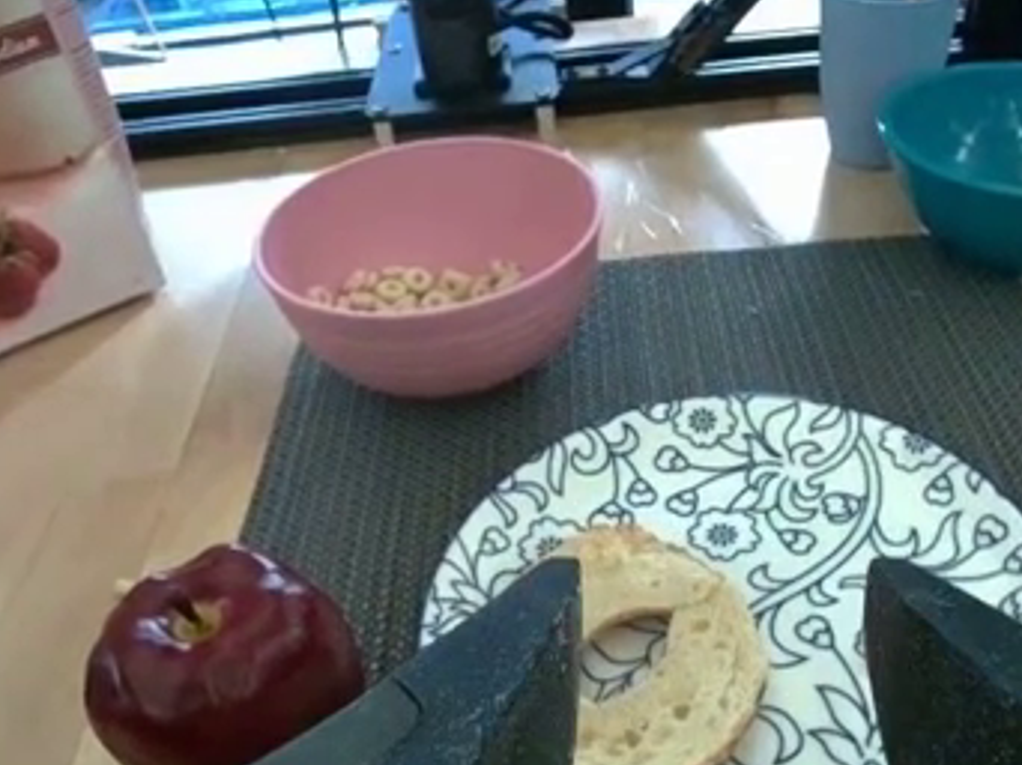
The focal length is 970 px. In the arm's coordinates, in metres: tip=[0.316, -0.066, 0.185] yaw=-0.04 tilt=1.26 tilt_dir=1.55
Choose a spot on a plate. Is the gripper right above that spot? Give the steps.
Plate: at (921, 521)
Spot straight below the gripper: below the picture
Offset right in the picture ≈ 0.088 m
Offset up in the picture ≈ 0.184 m
Picture right, in the arm's axes = (cos(yaw), sin(yaw)) = (cos(-0.04), sin(-0.04)) = (0.999, -0.040)
Picture up, in the arm's axes = (-sin(yaw), cos(yaw)) = (0.040, 0.999)
Move = offset right × picture right + offset up × picture up = 0.088 × (0.999, -0.040) + 0.184 × (0.040, 0.999) = (0.095, 0.180) m
Target = tip + move = (0.316, -0.066) + (0.095, 0.180) = (0.411, 0.114) m
Length of the move = √(0.095² + 0.180²) = 0.204 m
Lined up (within 0.02 m)? 0.204 ≥ 0.02, so no
